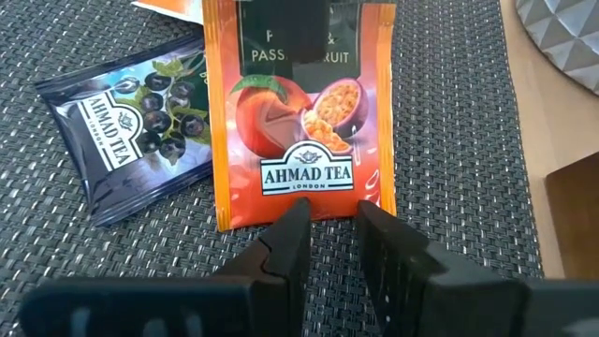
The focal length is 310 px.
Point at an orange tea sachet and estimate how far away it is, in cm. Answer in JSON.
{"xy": [300, 61], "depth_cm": 10.3}
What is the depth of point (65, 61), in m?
0.116
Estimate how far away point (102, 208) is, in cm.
9.6
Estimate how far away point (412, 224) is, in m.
0.103
